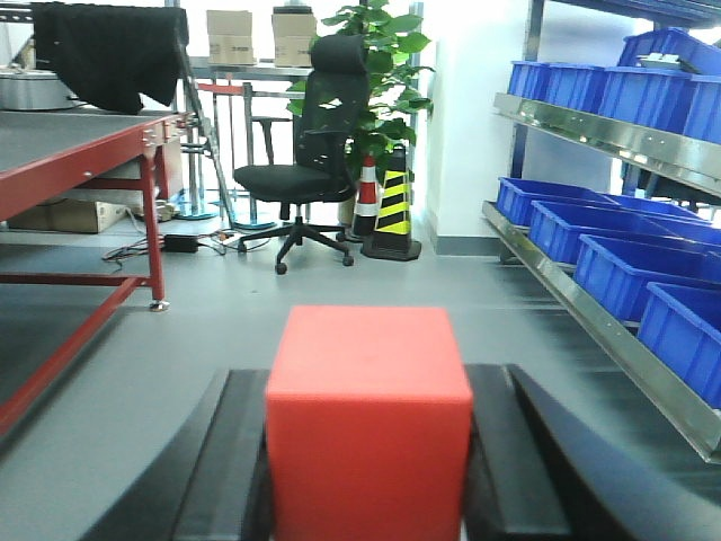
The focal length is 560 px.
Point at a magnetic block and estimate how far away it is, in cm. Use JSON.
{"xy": [368, 399], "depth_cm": 8.1}
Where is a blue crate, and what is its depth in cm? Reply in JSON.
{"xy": [679, 329], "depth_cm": 130.1}
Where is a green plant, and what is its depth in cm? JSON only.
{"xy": [394, 38], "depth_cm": 307.0}
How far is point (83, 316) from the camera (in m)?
2.32
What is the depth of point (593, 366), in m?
2.04
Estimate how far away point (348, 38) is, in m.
2.86
